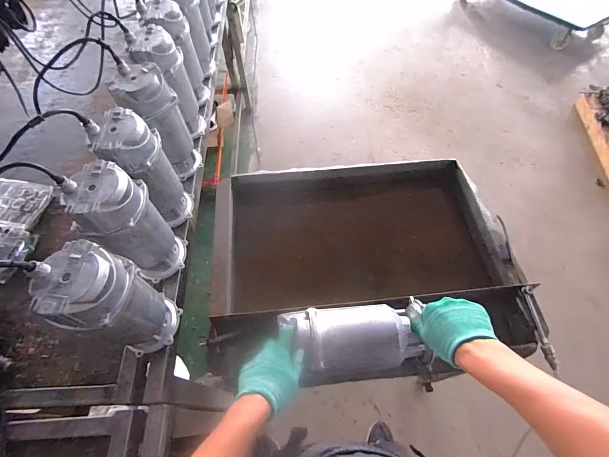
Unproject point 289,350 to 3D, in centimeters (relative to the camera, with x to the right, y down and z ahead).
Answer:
(-2.7, 21.4, 56.1)

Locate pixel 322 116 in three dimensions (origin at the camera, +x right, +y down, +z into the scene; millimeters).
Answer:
(134, -848, 2430)

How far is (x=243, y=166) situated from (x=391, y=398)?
4.939 feet

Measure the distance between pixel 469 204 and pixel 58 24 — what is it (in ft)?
6.218

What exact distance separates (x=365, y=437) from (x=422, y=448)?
0.774 feet

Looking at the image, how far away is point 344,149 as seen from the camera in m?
2.248

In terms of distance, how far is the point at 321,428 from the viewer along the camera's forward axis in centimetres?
135.9

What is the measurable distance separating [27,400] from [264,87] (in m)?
2.458

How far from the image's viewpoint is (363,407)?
1.399 metres

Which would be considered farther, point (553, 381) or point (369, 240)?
point (369, 240)

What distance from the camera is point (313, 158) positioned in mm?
2056

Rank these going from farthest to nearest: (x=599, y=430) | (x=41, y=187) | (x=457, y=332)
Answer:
(x=41, y=187), (x=457, y=332), (x=599, y=430)

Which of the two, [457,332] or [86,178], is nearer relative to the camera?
[457,332]

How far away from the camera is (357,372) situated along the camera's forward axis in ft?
2.045

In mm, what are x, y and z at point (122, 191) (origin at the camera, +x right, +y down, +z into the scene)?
(-329, -67, 578)

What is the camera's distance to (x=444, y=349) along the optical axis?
1.571 feet

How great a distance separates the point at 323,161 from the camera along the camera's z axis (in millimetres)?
2045

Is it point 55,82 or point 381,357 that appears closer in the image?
point 381,357

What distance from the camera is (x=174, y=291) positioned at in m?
0.803

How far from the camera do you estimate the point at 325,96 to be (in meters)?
2.548

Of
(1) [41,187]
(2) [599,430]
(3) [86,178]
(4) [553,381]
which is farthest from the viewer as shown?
(1) [41,187]

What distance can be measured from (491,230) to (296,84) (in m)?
2.220

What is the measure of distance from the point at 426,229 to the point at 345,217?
0.834 feet
